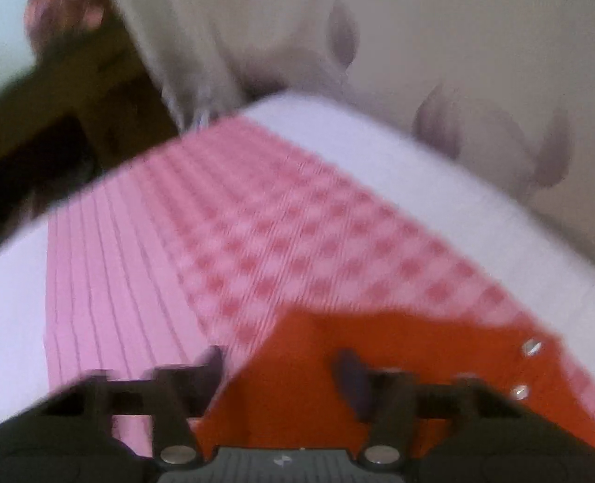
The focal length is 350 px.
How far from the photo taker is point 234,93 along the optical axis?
0.520 metres

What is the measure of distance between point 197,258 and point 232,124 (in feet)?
0.741

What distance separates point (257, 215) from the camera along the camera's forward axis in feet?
1.002

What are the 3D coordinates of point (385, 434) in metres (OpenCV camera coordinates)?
(0.018, 0.038, 0.061)

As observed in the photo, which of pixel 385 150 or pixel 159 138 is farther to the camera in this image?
pixel 159 138

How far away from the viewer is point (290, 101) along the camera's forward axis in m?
0.426

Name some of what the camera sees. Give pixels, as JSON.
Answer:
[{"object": "small orange garment", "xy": [379, 357]}]

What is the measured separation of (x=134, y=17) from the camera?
0.644 metres

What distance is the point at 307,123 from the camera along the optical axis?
0.377 m

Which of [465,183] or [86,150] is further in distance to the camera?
[86,150]

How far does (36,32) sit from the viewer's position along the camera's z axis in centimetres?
63.7

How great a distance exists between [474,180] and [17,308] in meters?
0.466

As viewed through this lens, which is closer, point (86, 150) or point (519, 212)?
point (519, 212)

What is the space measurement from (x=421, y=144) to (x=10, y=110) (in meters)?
0.984

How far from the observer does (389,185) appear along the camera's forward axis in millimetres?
280

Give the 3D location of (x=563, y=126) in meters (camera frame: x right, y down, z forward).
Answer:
(0.160, -0.074, 0.156)

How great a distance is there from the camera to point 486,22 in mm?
163

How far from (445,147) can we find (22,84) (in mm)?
977
